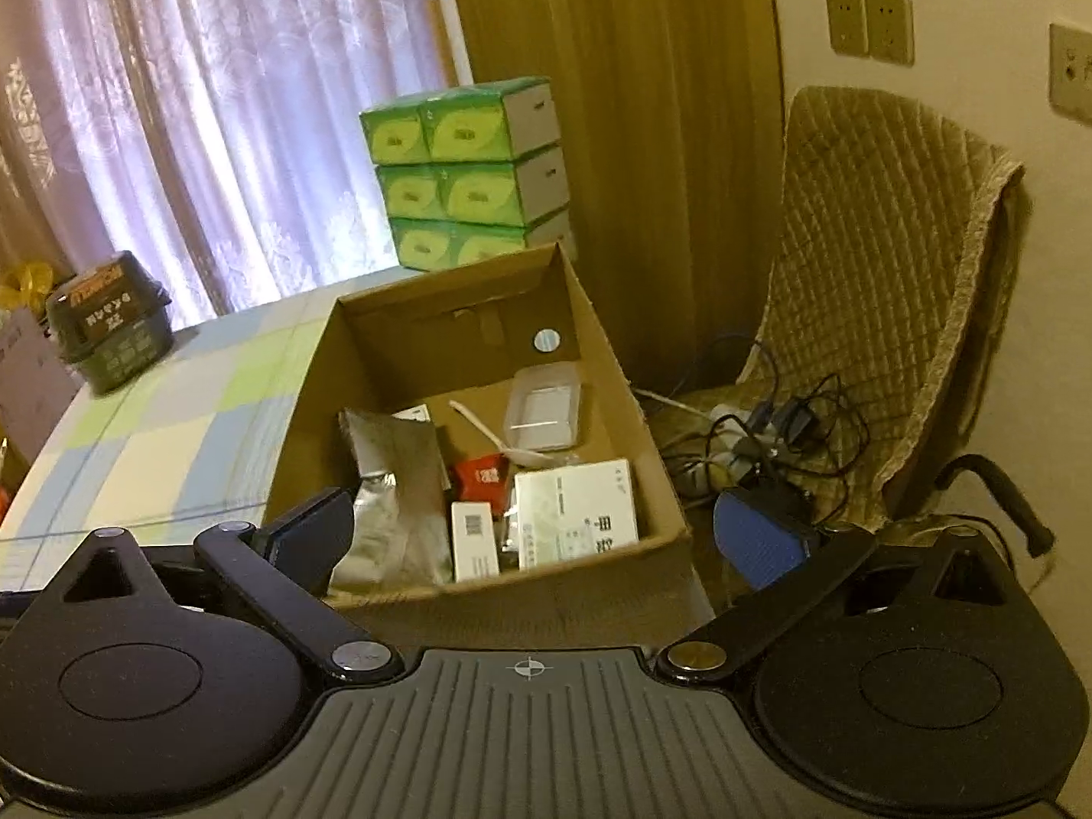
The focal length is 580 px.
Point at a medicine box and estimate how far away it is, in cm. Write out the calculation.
Location: (576, 514)
Edge pixels: (515, 523), (634, 503)
Size in pixels = √((634 - 515)² + (523 - 503)²) = 121 px
Actual size ≈ 6.9 cm
Distance from the camera = focal length × actual size / size in pixels = 580 × 6.9 / 121 = 33.1 cm
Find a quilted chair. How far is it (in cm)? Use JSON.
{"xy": [890, 315], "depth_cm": 59.4}
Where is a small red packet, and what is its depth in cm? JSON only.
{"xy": [482, 476], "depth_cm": 42.0}
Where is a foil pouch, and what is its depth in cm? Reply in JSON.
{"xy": [397, 483], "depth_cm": 34.3}
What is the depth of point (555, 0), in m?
0.675
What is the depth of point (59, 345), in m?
0.632
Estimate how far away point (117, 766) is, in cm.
3.2
